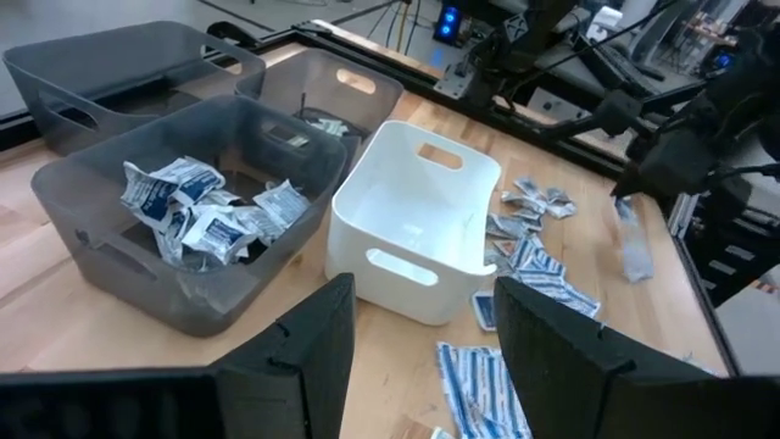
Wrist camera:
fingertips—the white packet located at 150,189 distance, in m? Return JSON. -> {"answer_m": 0.286}
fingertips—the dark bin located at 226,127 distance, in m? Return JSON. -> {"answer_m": 0.345}
